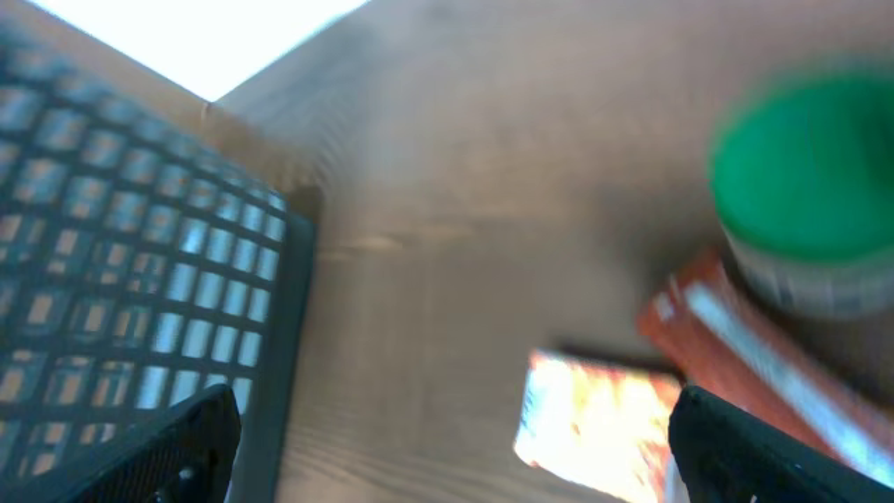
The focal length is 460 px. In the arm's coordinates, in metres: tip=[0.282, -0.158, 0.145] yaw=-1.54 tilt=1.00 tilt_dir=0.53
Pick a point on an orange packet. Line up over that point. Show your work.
Orange packet: pixel (594, 418)
Where the gripper would land: (638, 423)
Offset right in the picture ≈ -0.019 m
Offset up in the picture ≈ 0.003 m
Picture right, in the arm's axes = (cos(yaw), sin(yaw)) = (cos(-1.54), sin(-1.54)) = (0.031, -1.000)
Picture up, in the arm's axes = (-sin(yaw), cos(yaw)) = (1.000, 0.031)
Move = offset right × picture right + offset up × picture up = -0.019 × (0.031, -1.000) + 0.003 × (1.000, 0.031) = (0.002, 0.019) m
Target = tip + move = (0.282, -0.158) + (0.002, 0.019) = (0.284, -0.139) m
Distance to move = √(0.002² + 0.019²) = 0.019 m
Lined up before moving (within 0.02 m)? 0.019 < 0.02, so yes
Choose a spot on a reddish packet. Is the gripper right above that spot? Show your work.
Reddish packet: pixel (720, 343)
Where the gripper would land: (638, 423)
Offset right in the picture ≈ 0.038 m
Offset up in the picture ≈ 0.033 m
Picture right, in the arm's axes = (cos(yaw), sin(yaw)) = (cos(-1.54), sin(-1.54)) = (0.031, -1.000)
Picture up, in the arm's axes = (-sin(yaw), cos(yaw)) = (1.000, 0.031)
Move = offset right × picture right + offset up × picture up = 0.038 × (0.031, -1.000) + 0.033 × (1.000, 0.031) = (0.034, -0.037) m
Target = tip + move = (0.282, -0.158) + (0.034, -0.037) = (0.316, -0.195) m
Distance to move = √(0.034² + (-0.037)²) = 0.050 m
Lined up (within 0.02 m)? 0.050 ≥ 0.02, so no
